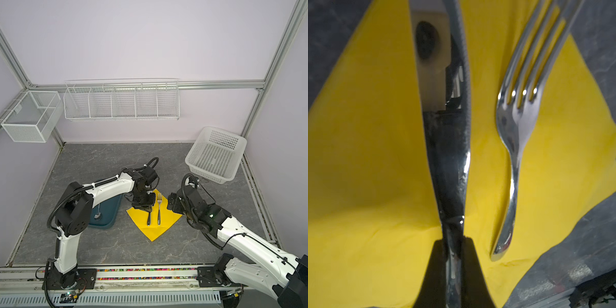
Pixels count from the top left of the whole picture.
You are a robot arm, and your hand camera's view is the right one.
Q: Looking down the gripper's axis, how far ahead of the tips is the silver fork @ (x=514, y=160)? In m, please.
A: About 0.02 m.
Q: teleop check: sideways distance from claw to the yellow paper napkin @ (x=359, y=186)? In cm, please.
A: Left by 4 cm.
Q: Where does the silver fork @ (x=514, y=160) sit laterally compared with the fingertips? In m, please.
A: Right by 0.04 m.
